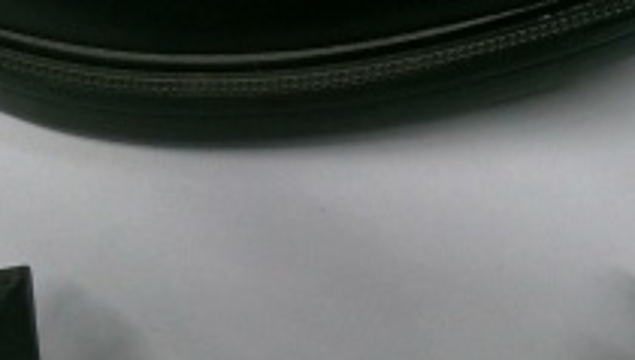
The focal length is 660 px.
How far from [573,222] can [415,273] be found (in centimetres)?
3.0

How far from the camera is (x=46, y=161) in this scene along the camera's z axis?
11.8 cm

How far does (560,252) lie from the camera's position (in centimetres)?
11.4

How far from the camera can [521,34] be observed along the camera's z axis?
0.344 ft

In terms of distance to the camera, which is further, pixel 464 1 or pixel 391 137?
pixel 391 137

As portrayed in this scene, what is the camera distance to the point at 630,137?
12.7 centimetres

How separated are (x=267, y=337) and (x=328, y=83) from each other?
0.04 meters

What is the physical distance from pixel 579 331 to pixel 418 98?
0.05 metres

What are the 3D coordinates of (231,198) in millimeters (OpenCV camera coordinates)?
(-15, 3, 116)

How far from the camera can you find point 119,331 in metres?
0.10

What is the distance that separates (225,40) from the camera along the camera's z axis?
0.342 feet

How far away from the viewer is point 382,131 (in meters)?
0.12

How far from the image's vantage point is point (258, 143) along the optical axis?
12.2 cm

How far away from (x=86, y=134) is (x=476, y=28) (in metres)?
0.07

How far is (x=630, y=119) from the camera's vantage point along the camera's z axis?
0.13 meters

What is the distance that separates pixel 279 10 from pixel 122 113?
0.03m

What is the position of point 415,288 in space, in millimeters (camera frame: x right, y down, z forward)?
(16, 18, 109)

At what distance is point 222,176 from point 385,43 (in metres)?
0.04

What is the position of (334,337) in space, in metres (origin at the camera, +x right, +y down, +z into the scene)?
(0.003, 0.025, 0.104)
